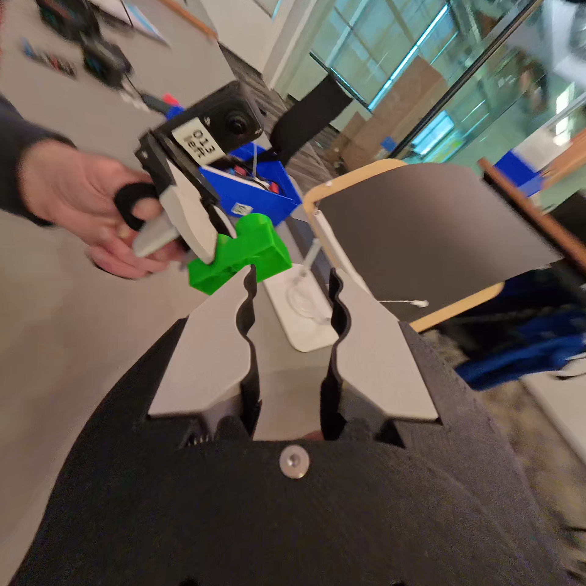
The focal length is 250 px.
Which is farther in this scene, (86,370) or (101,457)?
(86,370)

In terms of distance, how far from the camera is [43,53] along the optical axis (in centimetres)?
52.8

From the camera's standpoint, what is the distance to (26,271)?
0.988 ft

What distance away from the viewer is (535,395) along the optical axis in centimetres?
339.1

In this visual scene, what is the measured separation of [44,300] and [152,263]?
181 millimetres

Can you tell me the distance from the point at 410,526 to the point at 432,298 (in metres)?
0.415

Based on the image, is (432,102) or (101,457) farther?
(432,102)

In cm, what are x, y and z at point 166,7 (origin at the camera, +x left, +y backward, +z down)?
(65.9, -128.1, -148.9)

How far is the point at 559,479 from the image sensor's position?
2.494 meters

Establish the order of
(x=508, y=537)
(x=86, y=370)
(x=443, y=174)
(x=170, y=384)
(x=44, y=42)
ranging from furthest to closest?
1. (x=44, y=42)
2. (x=443, y=174)
3. (x=86, y=370)
4. (x=170, y=384)
5. (x=508, y=537)

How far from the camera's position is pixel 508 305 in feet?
4.972

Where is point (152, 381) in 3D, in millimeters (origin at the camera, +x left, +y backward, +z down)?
(40, -69, 25)

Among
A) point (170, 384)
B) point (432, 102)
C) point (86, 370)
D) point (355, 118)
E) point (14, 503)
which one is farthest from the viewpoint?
point (355, 118)

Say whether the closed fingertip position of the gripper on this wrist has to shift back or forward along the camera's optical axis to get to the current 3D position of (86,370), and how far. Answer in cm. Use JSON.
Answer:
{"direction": "forward", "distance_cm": 13.0}

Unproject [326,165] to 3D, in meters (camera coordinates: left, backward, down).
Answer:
(-0.540, -3.975, -2.060)

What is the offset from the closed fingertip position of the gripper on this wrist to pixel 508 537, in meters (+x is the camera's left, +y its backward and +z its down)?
(-0.037, 0.110, 0.057)

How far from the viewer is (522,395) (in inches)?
129.06

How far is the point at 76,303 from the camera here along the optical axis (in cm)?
31.4

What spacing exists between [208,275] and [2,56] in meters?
0.727

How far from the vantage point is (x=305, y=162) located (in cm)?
346.0

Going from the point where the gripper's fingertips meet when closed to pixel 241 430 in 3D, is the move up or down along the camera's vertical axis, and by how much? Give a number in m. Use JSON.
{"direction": "down", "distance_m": 0.047}

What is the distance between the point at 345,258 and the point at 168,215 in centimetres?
31.1

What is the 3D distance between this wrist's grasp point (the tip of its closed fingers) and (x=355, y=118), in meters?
4.641

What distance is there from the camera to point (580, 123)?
3023 mm

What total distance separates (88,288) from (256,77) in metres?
5.445

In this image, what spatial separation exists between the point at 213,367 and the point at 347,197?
18.83 inches

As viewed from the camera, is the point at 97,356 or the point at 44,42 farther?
the point at 44,42
